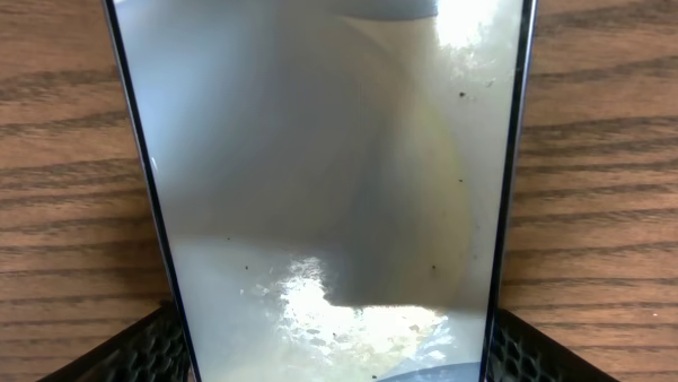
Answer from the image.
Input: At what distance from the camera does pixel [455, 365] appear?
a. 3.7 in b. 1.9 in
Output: a.
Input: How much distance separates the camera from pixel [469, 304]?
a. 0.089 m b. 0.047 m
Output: a.
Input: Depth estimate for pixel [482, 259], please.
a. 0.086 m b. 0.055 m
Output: a.
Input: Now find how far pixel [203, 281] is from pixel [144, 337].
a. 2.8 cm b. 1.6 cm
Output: b.
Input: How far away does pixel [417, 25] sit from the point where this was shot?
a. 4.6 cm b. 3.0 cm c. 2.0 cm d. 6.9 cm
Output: d.
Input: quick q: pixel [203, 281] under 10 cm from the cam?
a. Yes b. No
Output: a.
